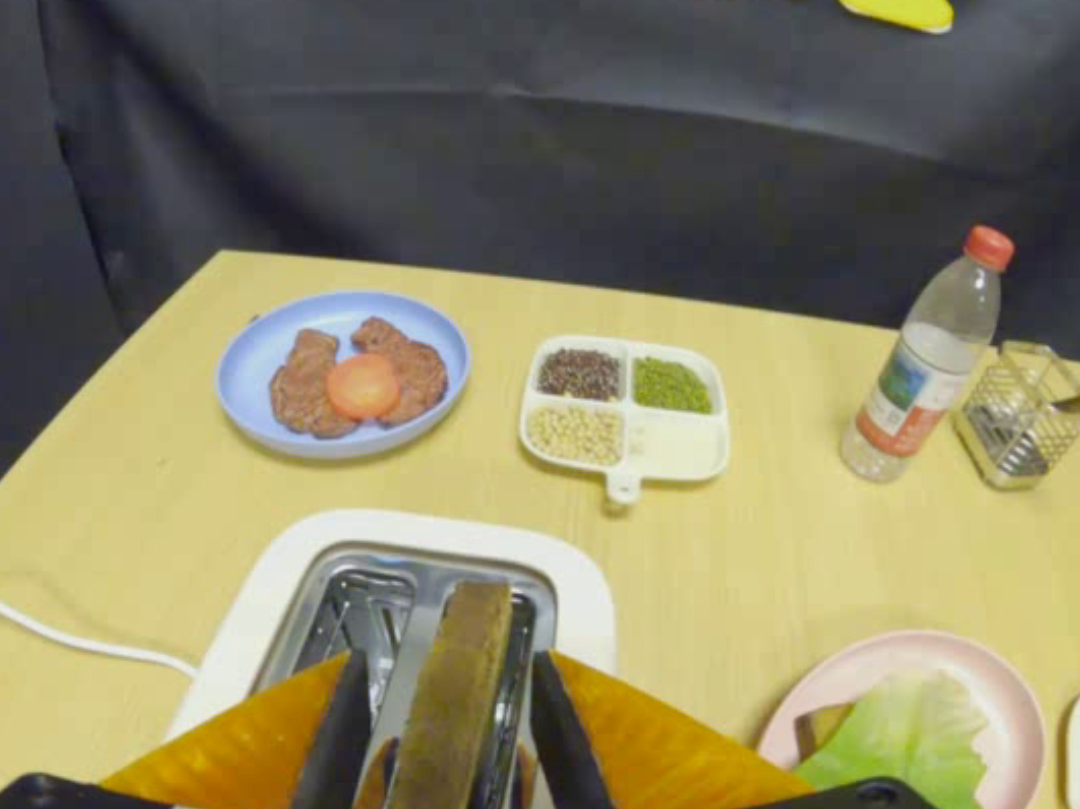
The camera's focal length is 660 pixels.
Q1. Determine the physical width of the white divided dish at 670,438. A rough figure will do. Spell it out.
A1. Six inches.

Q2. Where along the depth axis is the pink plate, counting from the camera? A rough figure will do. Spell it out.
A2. Twelve inches.

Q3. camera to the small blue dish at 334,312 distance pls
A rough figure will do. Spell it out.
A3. Twenty-three inches.

